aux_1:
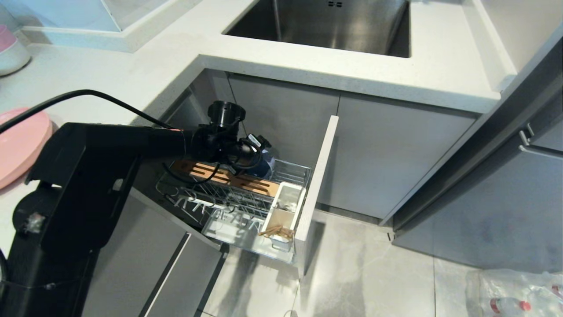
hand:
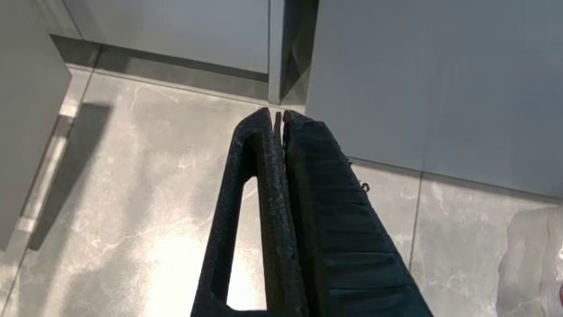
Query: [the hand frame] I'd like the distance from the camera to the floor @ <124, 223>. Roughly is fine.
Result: around 0.87 m
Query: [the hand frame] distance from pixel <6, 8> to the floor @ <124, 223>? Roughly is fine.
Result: around 0.35 m
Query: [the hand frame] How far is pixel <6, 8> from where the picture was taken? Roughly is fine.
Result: around 0.67 m
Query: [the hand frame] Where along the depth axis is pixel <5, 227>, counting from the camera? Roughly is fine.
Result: around 0.76 m
